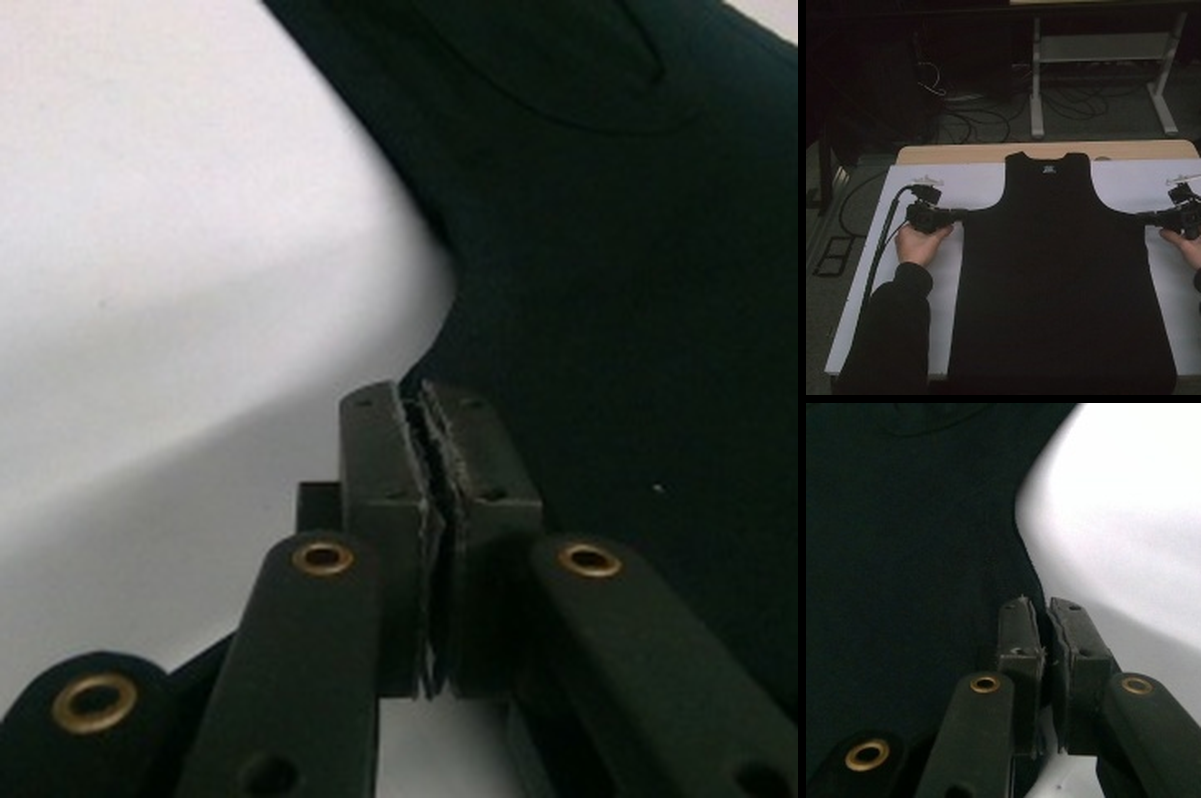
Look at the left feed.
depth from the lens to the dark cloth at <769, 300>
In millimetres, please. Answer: about 220 mm
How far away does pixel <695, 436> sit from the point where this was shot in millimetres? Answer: about 181 mm
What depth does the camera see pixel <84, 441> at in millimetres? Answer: about 132 mm
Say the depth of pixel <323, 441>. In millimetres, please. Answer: about 150 mm
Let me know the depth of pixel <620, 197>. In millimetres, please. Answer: about 221 mm
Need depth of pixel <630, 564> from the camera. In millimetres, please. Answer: about 74 mm
